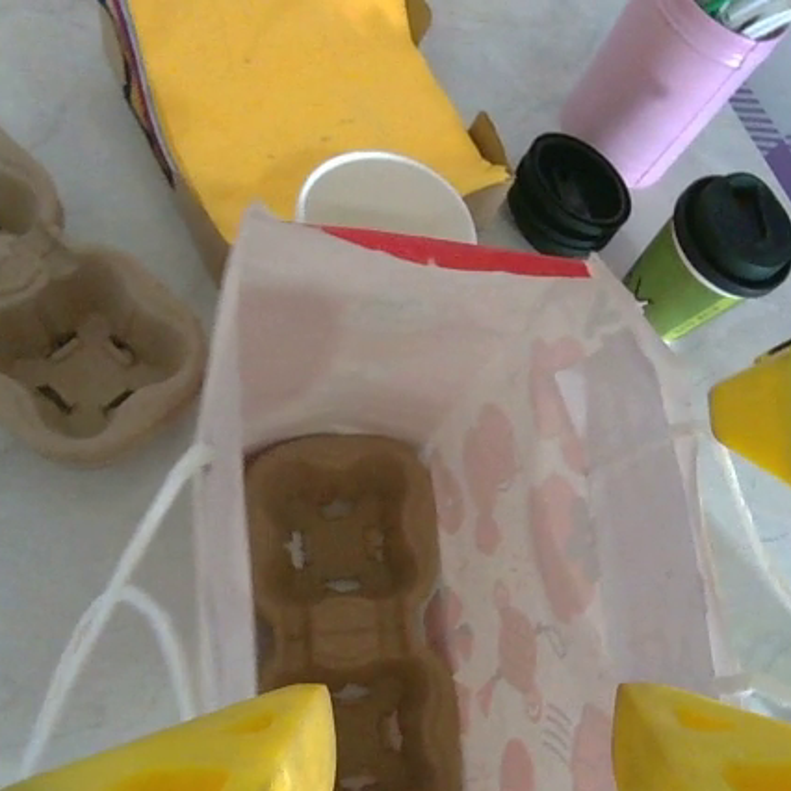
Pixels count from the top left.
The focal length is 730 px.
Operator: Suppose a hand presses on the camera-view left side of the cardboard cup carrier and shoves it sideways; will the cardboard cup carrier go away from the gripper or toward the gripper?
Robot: toward the gripper
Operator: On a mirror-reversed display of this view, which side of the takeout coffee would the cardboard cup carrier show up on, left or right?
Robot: right
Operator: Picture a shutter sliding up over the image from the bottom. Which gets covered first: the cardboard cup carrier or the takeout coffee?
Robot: the cardboard cup carrier
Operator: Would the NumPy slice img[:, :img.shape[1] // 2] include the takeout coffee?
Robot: no
